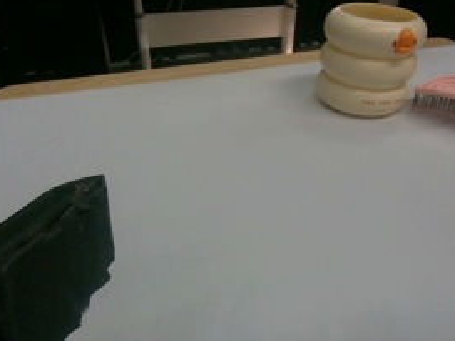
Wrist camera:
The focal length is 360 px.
Question: Suppose the arm on whichever side of the frame is closer handles the cream ribbed cup. Is that the right-side arm?
a. no b. yes
Answer: b. yes

Question: For the slowest grab of the cream ribbed cup, should the gripper parked at the right or left edge of the picture be used?
a. right b. left
Answer: b. left

